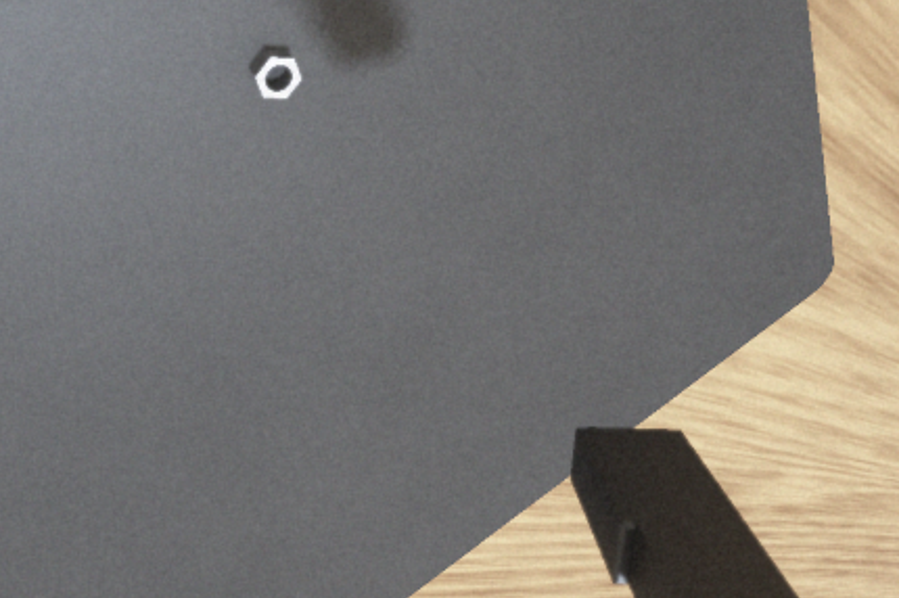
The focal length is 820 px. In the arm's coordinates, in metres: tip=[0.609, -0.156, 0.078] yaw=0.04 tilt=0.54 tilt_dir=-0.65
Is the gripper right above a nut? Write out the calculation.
Nut: pixel (277, 86)
Going straight down, the gripper lands at: (151, 163)
Error right in the picture ≈ 0.030 m
Error up in the picture ≈ 0.015 m
Picture right, in the arm's axes = (cos(yaw), sin(yaw)) = (cos(0.04), sin(0.04)) = (0.999, 0.040)
Picture up, in the arm's axes = (-sin(yaw), cos(yaw)) = (-0.040, 0.999)
Move = error right * picture right + error up * picture up = 0.030 * (0.999, 0.040) + 0.015 * (-0.040, 0.999) = (0.029, 0.016) m
Target = tip + move = (0.609, -0.156) + (0.029, 0.016) = (0.638, -0.140) m
Length of the move = sqrt(0.029^2 + 0.016^2) = 0.033 m
Lined up (within 0.02 m)? 0.033 >= 0.02, so no
